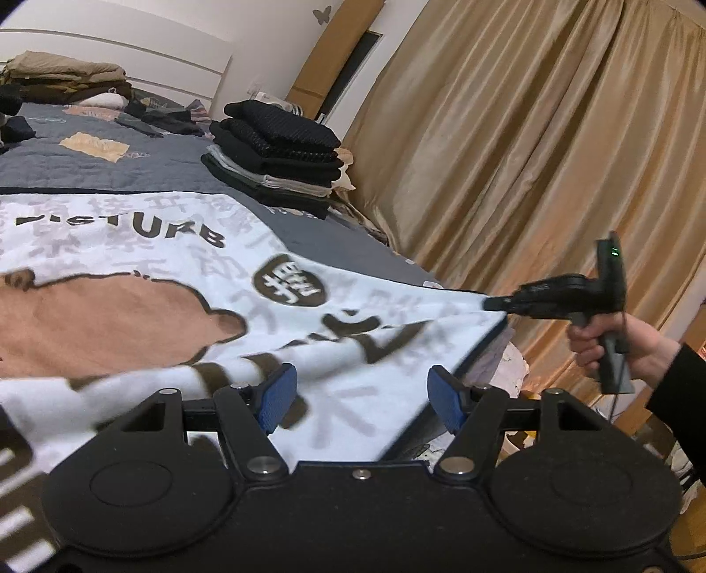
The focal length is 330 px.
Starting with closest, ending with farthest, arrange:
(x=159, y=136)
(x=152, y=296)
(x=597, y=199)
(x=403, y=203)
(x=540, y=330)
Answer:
(x=152, y=296)
(x=159, y=136)
(x=597, y=199)
(x=540, y=330)
(x=403, y=203)

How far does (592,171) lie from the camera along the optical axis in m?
1.034

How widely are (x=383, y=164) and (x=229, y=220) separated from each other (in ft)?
4.174

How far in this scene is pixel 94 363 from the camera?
0.620ft

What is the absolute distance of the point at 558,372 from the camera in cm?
127.7

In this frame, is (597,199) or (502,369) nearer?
(502,369)

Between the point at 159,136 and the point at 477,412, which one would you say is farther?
the point at 159,136

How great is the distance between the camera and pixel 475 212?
4.498ft

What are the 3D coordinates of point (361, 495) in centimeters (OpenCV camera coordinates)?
(0.0, 3.9, 5.3)

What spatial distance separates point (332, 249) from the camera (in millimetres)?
701

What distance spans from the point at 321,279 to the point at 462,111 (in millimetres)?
1314

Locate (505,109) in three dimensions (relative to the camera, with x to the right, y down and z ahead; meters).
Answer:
(0.654, -0.813, 1.229)

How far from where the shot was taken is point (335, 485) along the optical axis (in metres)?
0.056

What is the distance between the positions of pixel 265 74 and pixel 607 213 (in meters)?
2.054

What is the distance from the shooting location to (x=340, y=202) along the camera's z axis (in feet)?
5.794

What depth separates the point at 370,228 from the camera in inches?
64.82

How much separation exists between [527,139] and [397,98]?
0.766 meters

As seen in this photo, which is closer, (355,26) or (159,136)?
(159,136)

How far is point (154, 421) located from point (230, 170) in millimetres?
814

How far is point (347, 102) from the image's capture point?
5.868 feet

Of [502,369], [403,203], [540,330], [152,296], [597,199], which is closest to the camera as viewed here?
[152,296]

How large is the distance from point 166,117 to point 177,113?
332mm

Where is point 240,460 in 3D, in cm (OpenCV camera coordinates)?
(-2.6, 3.8, 6.1)
